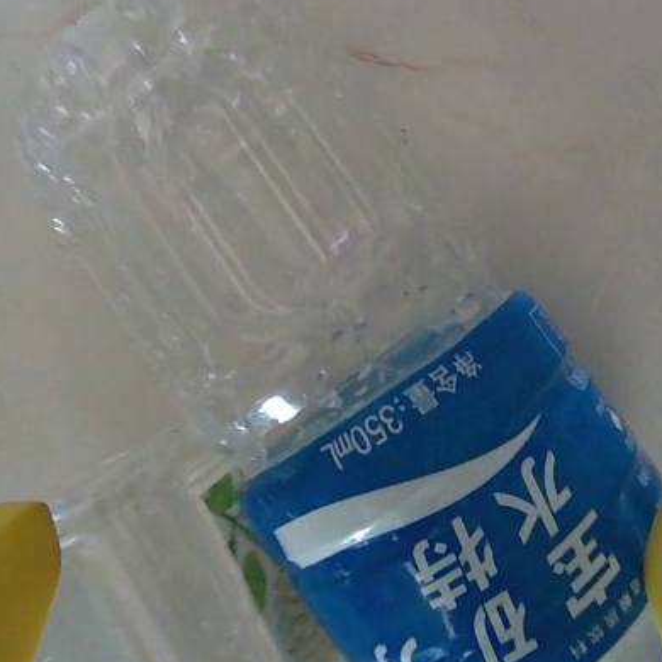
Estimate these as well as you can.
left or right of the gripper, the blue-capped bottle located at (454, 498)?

Right, judging by the image.

